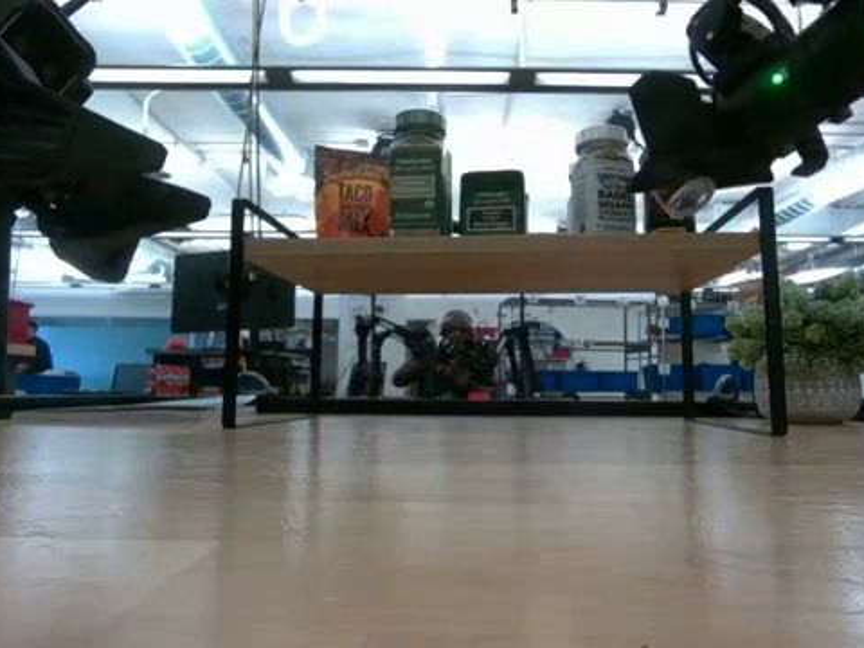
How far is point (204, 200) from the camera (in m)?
0.291
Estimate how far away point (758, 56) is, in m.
0.388
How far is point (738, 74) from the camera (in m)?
0.398
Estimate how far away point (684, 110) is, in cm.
37.4
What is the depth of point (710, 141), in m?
0.383
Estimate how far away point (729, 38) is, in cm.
39.4
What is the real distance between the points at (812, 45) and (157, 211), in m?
0.385
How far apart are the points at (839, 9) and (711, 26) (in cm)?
7.6
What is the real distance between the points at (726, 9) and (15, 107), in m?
0.406
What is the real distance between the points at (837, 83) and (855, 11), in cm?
3.8
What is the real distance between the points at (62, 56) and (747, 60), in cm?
40.7
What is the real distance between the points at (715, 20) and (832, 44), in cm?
7.8
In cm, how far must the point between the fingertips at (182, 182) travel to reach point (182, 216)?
2.4
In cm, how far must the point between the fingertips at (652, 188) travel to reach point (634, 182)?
2.4
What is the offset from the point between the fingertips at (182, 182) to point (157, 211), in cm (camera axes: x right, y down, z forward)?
-2.2, 0.9, 2.1
